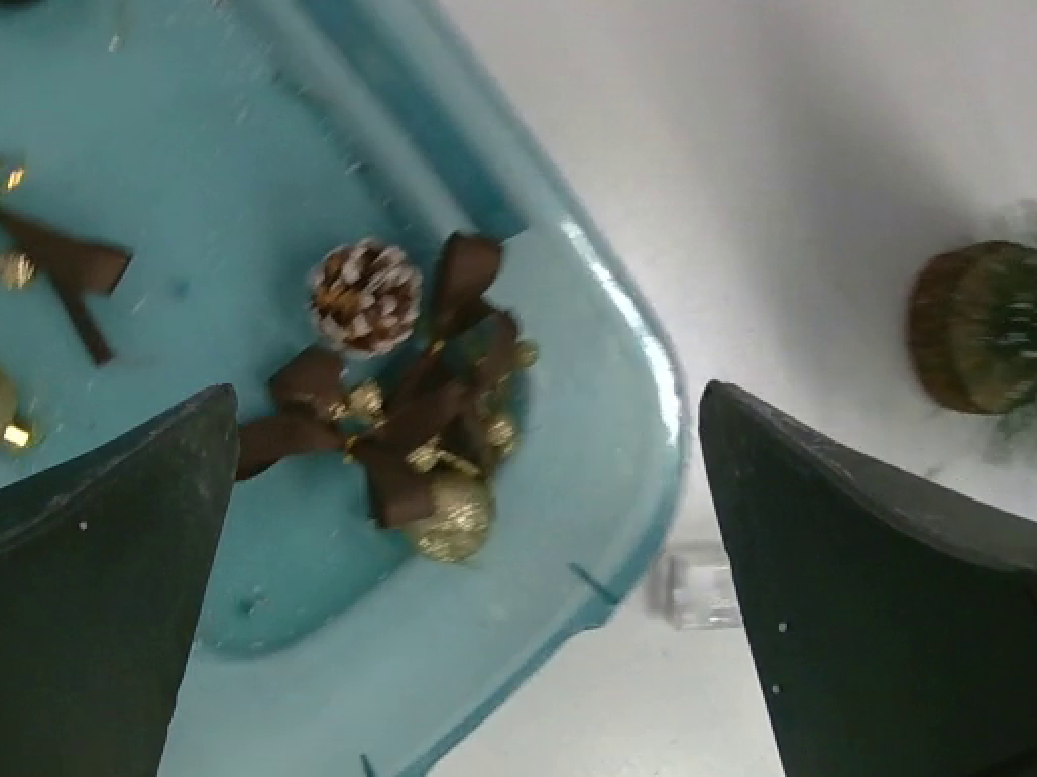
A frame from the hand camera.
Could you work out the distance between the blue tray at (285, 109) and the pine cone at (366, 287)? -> around 3.2 inches
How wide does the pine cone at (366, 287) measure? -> around 1.7 inches
